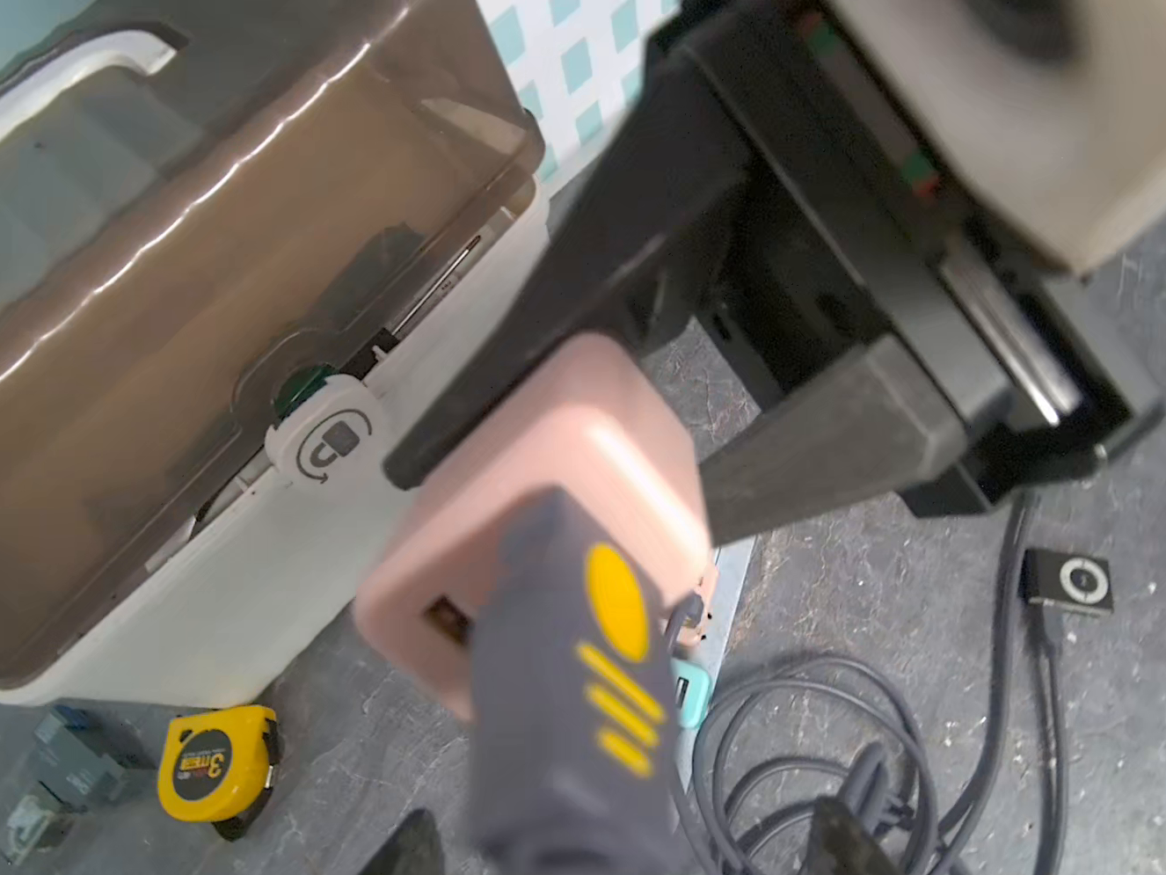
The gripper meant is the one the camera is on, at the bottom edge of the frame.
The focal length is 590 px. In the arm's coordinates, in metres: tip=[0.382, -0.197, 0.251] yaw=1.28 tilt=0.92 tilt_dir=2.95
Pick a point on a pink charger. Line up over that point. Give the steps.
Pink charger: pixel (423, 565)
Where the gripper would land: (678, 819)
Offset right in the image ≈ -0.016 m
Offset up in the image ≈ 0.029 m
Image right, in the arm's axes = (cos(yaw), sin(yaw)) = (cos(1.28), sin(1.28)) = (0.287, 0.958)
Image up, in the arm's axes = (-sin(yaw), cos(yaw)) = (-0.958, 0.287)
Move = offset right * image right + offset up * image up = -0.016 * (0.287, 0.958) + 0.029 * (-0.958, 0.287) = (-0.032, -0.007) m
Goal = tip + move = (0.382, -0.197) + (-0.032, -0.007) = (0.350, -0.204) m
Distance to move = sqrt((-0.032)^2 + (-0.007)^2) = 0.033 m
Lined up before the move (within 0.02 m)? 0.033 >= 0.02, so no
